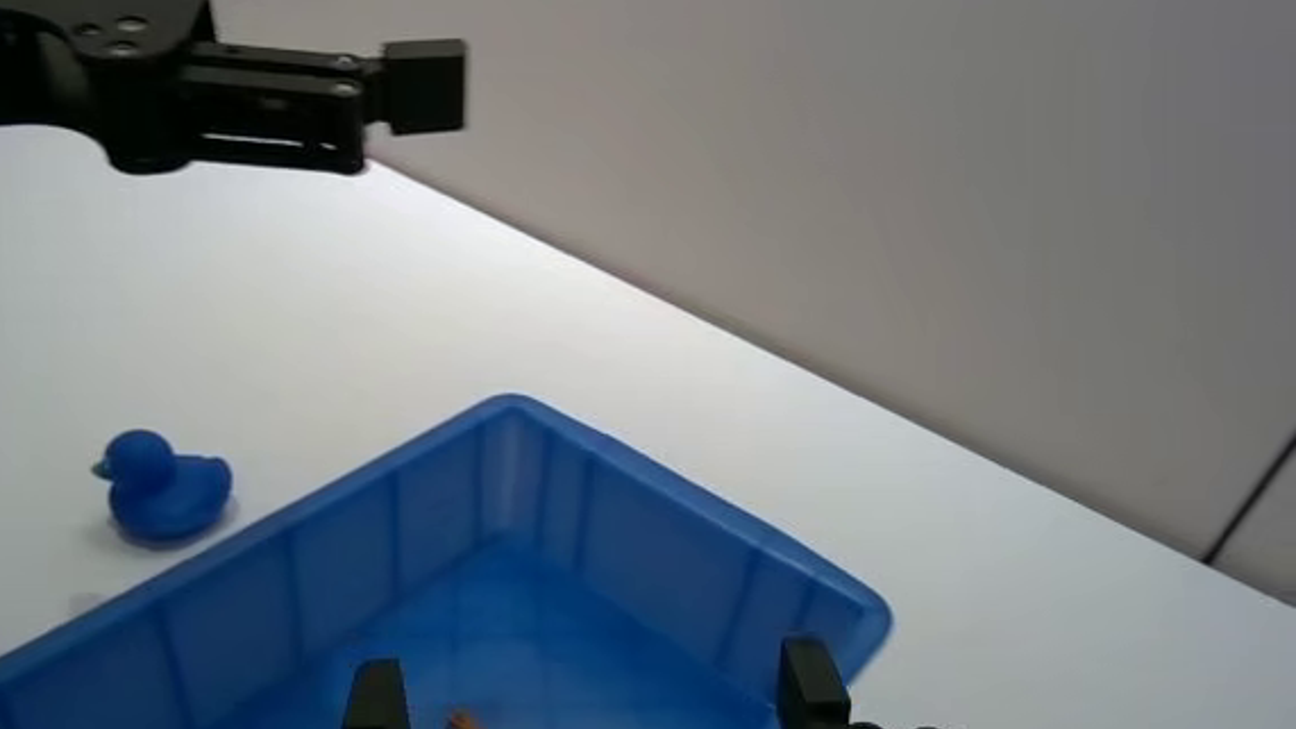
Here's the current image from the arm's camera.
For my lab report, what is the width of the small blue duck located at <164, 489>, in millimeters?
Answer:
55 mm
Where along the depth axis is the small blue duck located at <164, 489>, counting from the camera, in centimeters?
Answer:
37.9 cm
